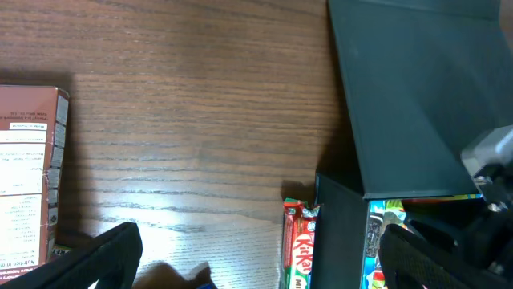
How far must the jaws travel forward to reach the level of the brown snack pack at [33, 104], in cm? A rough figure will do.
10 centimeters

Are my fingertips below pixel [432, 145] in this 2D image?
yes

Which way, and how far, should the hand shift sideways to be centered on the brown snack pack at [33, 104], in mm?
154 millimeters to the left

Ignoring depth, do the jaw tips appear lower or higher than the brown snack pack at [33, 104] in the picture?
lower

